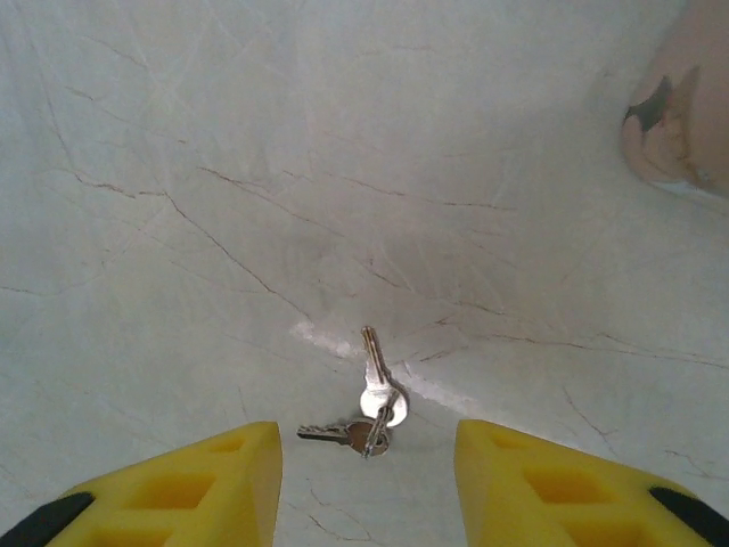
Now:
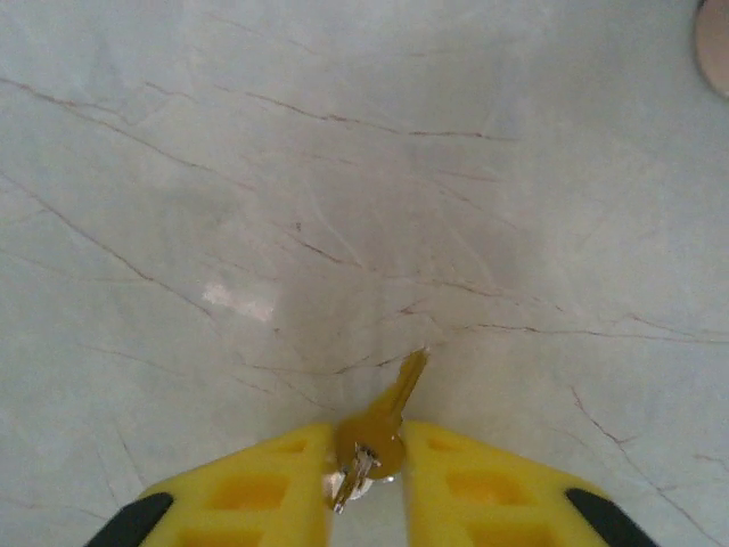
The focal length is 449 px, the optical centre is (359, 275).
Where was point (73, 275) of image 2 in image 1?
[225, 287]
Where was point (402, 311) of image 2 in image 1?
[438, 322]
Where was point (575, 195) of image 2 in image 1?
[557, 246]
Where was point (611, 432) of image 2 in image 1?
[595, 425]
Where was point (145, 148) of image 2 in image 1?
[279, 209]
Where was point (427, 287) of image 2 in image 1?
[456, 306]
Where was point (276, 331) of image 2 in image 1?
[352, 331]
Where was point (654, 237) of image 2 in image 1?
[615, 277]
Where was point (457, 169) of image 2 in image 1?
[475, 227]
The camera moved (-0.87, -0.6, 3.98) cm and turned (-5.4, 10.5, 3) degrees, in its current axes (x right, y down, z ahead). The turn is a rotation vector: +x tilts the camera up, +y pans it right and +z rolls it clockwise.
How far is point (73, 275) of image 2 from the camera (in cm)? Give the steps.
Match in image 1: (225, 287)
Lens distortion: small
Corrected for the turn = (225, 287) rotated by (5.4, -10.5, -3) degrees = (129, 254)
Shift in x = 129 - 73 = 56 px
Pixels from centre = 129 - 359 = -230 px
Depth = (focal length * move right - pixels from centre * move ahead) / shift = (449 * (-0.87) - (-230) * 3.98) / 56 = (-390.63 - (-915.4)) / 56 = 524.77 / 56 = 9.4 cm
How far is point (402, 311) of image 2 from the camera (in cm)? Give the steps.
Match in image 1: (438, 322)
Lens distortion: small
Corrected for the turn = (438, 322) rotated by (5.4, -10.5, -3) degrees = (356, 277)
Shift in x = 356 - 402 = -46 px
Pixels from centre = 356 - 359 = -3 px
Depth = (focal length * move right - pixels from centre * move ahead) / shift = (449 * (-0.87) - (-3) * 3.98) / (-46) = (-390.63 - (-11.94)) / (-46) = -378.69 / (-46) = 8.2 cm
